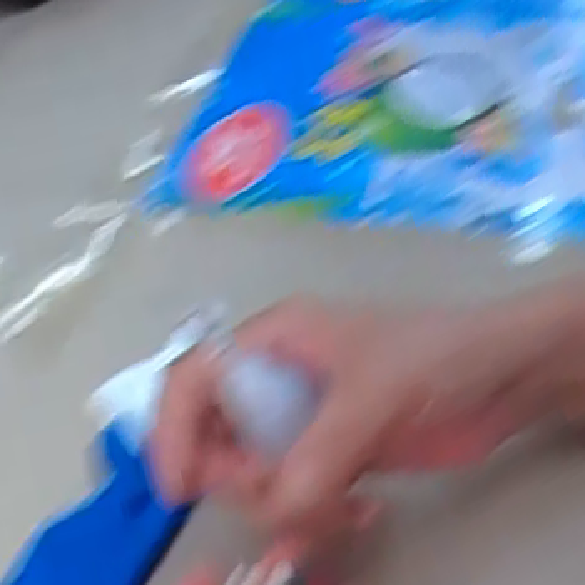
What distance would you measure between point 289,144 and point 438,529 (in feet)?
0.938

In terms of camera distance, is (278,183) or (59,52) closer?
(278,183)

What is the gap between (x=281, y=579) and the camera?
0.913 ft

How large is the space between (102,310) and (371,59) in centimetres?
28.4

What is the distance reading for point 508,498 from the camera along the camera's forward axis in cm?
38.3

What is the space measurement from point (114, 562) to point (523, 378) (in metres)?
0.172

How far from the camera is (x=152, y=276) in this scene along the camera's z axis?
0.498 meters

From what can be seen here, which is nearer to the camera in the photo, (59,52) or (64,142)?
(59,52)

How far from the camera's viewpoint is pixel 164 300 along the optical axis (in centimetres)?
49.5

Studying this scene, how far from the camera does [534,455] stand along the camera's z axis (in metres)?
0.390

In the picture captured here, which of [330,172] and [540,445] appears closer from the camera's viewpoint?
[540,445]

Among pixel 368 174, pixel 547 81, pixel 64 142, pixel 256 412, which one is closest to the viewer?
pixel 256 412

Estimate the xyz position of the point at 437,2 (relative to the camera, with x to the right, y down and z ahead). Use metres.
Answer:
(0.109, -0.220, 0.724)

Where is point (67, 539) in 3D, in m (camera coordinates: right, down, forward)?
(-0.090, 0.098, 0.384)

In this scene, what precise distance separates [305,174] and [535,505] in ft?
0.833

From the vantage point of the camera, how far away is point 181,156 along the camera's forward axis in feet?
1.894

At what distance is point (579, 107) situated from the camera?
0.585 m

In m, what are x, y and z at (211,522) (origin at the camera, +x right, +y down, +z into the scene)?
(-0.031, 0.087, 0.364)

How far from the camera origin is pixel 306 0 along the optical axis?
2.439 ft

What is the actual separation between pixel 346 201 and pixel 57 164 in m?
0.553

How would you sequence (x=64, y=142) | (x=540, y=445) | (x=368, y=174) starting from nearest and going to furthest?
(x=540, y=445) → (x=368, y=174) → (x=64, y=142)

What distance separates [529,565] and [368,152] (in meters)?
0.284

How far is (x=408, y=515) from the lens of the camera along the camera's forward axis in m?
0.377
